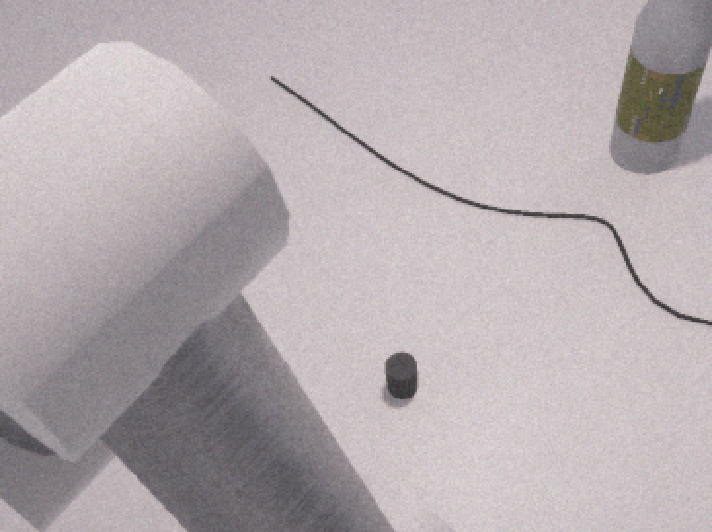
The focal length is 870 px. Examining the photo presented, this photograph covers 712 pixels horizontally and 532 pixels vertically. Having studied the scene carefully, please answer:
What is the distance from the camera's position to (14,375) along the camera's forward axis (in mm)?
214

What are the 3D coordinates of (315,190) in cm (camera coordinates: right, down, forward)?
(-3.7, -6.8, 78.6)

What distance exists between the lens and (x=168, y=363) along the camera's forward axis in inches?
10.13

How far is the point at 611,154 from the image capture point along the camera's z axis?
777mm

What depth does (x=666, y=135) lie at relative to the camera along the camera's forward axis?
723 millimetres

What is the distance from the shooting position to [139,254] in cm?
23.2

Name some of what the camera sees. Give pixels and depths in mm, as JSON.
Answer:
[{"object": "bottle", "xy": [670, 49], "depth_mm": 653}, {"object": "cap", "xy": [402, 375], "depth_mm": 633}]

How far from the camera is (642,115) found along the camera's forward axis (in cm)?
71.2

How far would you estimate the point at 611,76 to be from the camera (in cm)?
83.7

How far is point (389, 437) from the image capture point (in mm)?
637

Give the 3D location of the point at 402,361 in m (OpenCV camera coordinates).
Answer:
(0.035, 0.070, 0.639)
